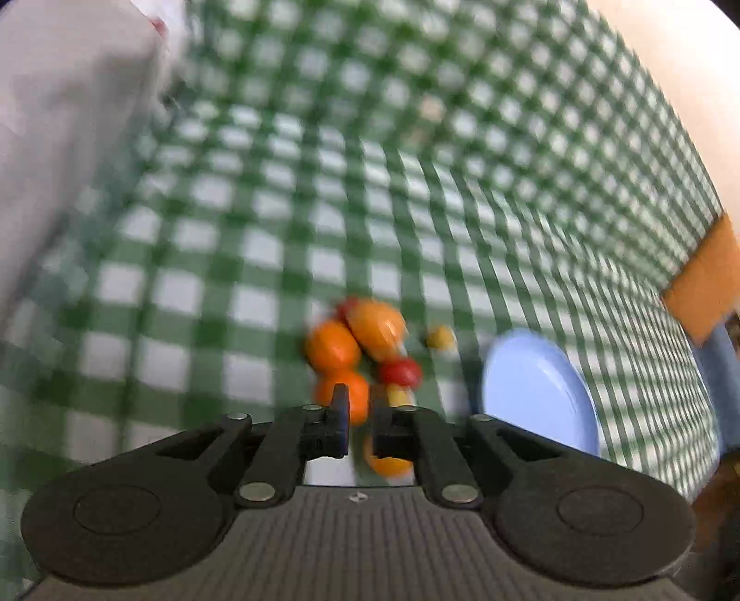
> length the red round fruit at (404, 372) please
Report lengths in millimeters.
37
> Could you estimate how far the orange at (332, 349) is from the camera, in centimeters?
24.8
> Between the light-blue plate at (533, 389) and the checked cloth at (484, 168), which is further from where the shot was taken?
checked cloth
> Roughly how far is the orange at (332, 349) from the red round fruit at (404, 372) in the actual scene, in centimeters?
6.5
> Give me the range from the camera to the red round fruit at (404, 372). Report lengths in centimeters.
27.4
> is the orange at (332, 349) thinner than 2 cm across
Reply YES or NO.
NO
